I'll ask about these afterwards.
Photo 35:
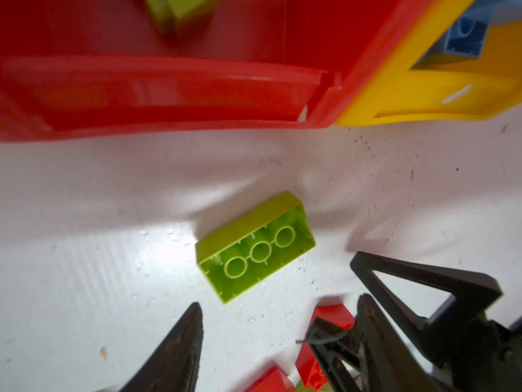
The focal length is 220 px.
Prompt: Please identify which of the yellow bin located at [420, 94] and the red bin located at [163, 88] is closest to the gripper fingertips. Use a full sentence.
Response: Between the yellow bin located at [420, 94] and the red bin located at [163, 88], the closer to the fingers is the red bin.

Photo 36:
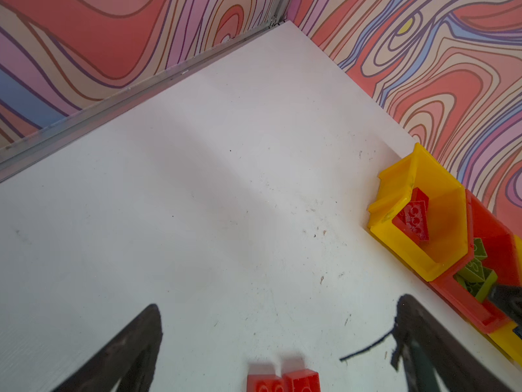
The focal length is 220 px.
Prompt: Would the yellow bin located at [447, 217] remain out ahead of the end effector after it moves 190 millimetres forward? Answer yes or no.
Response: Yes.

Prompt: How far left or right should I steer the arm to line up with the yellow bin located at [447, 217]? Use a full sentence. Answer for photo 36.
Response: The lateral shift required before the jaws line up with the yellow bin located at [447, 217] is 323 millimetres right.

